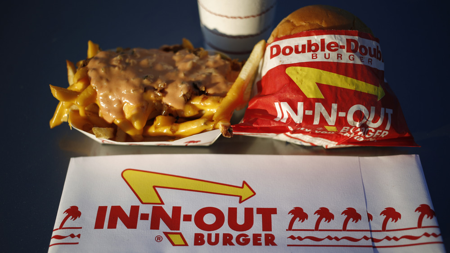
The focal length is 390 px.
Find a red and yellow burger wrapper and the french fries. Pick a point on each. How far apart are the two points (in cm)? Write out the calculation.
Red and yellow burger wrapper: pixel (326, 93), depth ≈ 31.7 cm
French fries: pixel (150, 107), depth ≈ 34.5 cm
Offset across the image ≈ 14.9 cm
Depth offset = 34.5 − 31.7 = 2.8 cm
Total distance = √(offset across the image² + depth offset²) = √(14.9² + 2.8²) = 15.2 cm
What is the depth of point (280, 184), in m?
0.351
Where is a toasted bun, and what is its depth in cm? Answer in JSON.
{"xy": [317, 21], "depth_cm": 34.6}
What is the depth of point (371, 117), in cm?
31.7
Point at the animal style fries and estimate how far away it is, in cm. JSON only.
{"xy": [154, 93], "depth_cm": 34.6}
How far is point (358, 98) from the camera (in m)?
0.316
